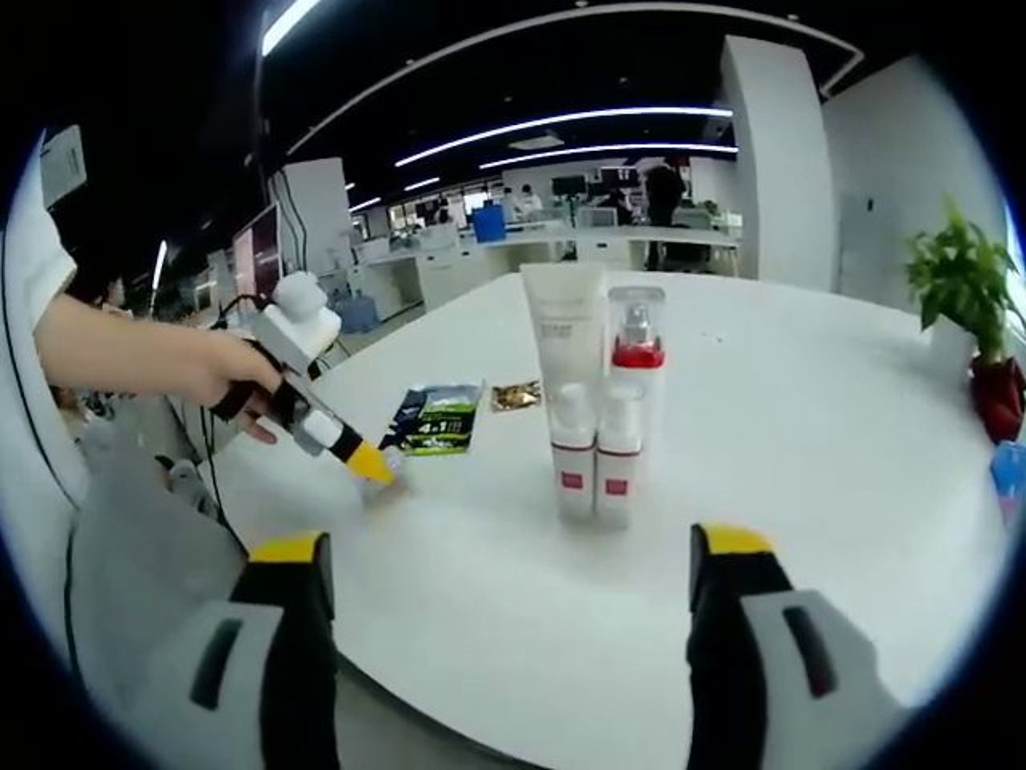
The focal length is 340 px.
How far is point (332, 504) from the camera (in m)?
0.293
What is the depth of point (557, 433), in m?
0.211
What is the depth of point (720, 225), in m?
3.565
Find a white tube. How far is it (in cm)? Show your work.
Position in the image: (565, 292)
Edge pixels: (535, 332), (603, 329)
Span in pixels = √((603 - 535)² + (332 - 329)²) = 68 px
True span ≈ 4.7 cm
Distance from the camera = focal length · true span / span in pixels = 340 · 4.7 / 68 = 23.5 cm
